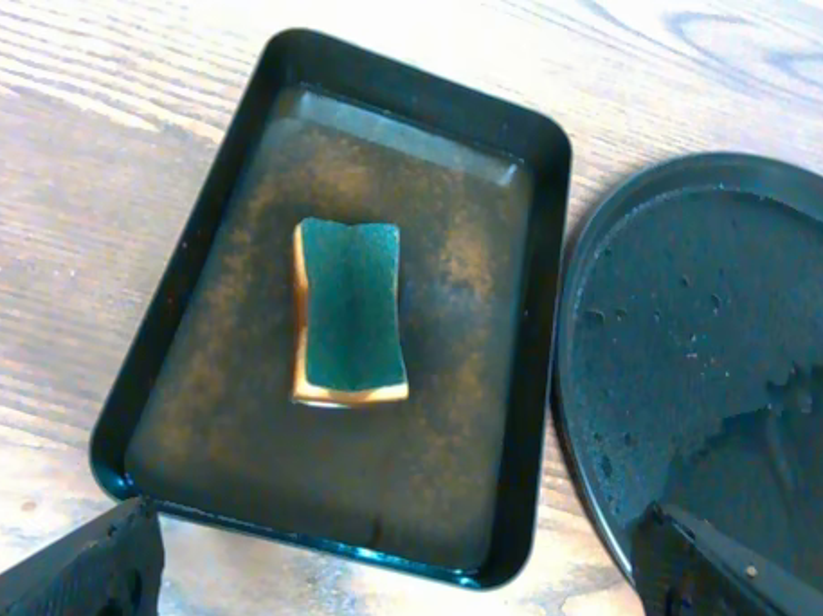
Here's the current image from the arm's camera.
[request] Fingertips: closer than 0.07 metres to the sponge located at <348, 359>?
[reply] Nope
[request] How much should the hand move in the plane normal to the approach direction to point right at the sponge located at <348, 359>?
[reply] 0.023 metres to the left / 0.062 metres down
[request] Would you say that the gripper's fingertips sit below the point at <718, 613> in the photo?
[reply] Nope
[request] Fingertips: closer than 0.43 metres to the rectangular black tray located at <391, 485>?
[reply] Yep
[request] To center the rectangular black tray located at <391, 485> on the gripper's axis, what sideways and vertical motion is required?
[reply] 0.003 metres to the left / 0.123 metres down
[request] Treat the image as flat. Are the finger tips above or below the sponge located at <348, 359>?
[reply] Below
